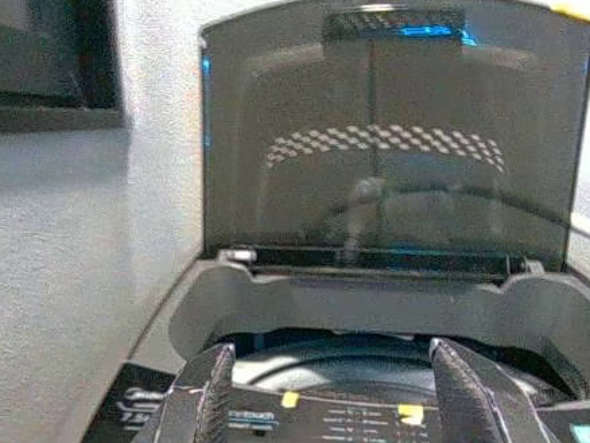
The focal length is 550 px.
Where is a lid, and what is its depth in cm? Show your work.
Position in the image: (402, 121)
Endpoints: (204, 118), (581, 134)
Size in the image = √((581 - 204)² + (134 - 118)²) = 377 px
Real size ≈ 40.6 cm
Depth = focal length × real size / size in the image = 550 × 40.6 / 377 = 59.2 cm
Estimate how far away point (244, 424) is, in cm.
34.9
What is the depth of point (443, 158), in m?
0.60
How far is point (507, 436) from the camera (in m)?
0.08
